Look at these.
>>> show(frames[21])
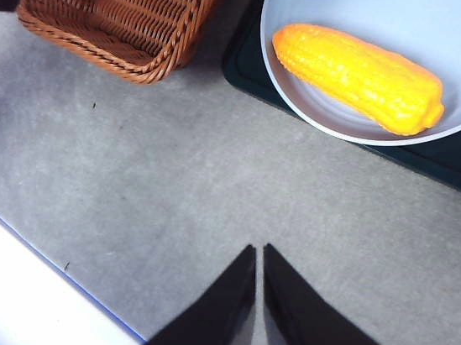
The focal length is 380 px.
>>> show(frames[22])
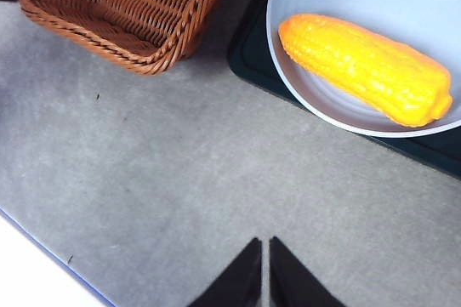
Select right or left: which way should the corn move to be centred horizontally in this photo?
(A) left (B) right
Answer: A
